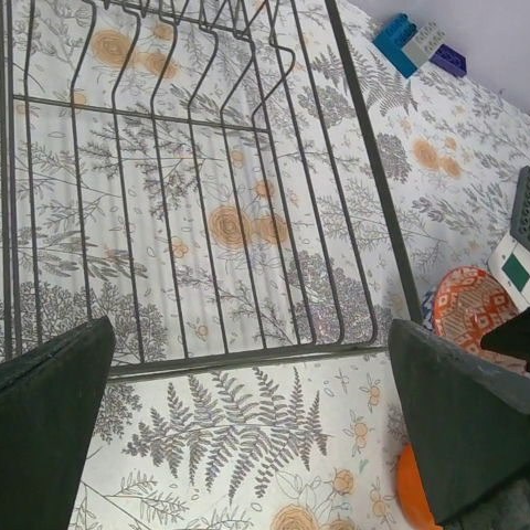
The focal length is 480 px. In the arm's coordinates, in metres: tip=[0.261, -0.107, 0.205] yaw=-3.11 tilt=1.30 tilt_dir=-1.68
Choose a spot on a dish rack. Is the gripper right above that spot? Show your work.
Dish rack: at (156, 207)
Going straight down, the gripper lands at: (112, 401)
Offset right in the picture: about 0.016 m
Offset up in the picture: about 0.150 m
Picture right, in the arm's axes = (cos(yaw), sin(yaw)) = (cos(-3.11), sin(-3.11)) = (-1.000, -0.032)
Picture up, in the arm's axes = (-sin(yaw), cos(yaw)) = (0.032, -1.000)
Move = offset right * picture right + offset up * picture up = 0.016 * (-1.000, -0.032) + 0.150 * (0.032, -1.000) = (-0.011, -0.151) m
New position = tip + move = (0.261, -0.107) + (-0.011, -0.151) = (0.250, -0.258) m
Distance to move = sqrt((-0.011)^2 + (-0.151)^2) = 0.151 m
Lined up (within 0.02 m)? 0.151 >= 0.02, so no
